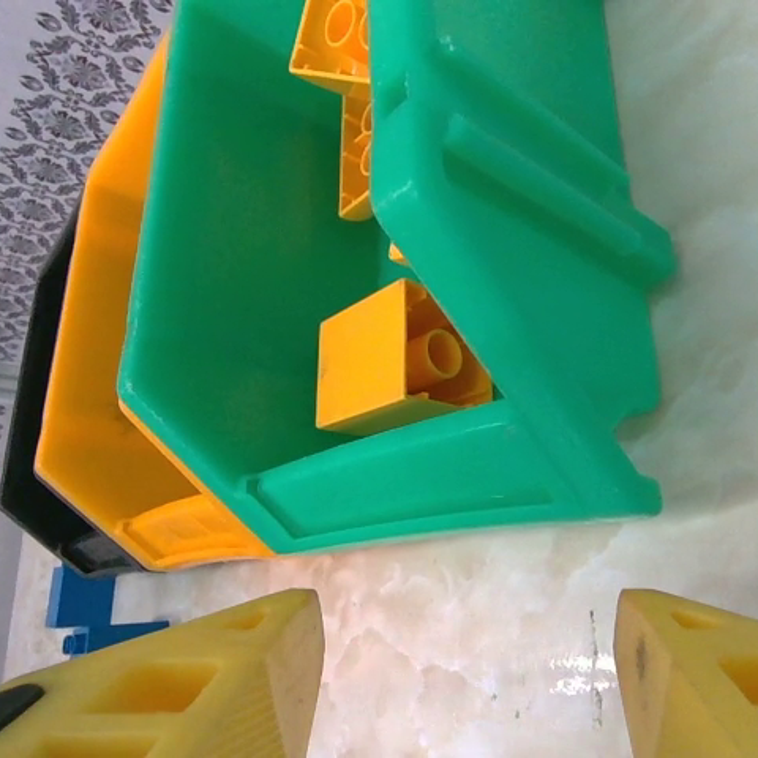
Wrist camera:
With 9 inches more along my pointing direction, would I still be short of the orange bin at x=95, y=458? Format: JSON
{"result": false}
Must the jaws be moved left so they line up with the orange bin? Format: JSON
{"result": true}
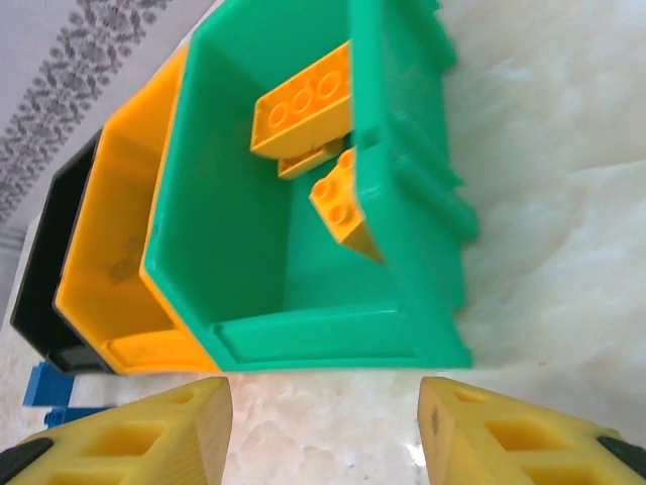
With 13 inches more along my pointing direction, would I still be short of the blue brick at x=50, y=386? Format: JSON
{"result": false}
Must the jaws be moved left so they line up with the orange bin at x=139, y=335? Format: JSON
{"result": true}
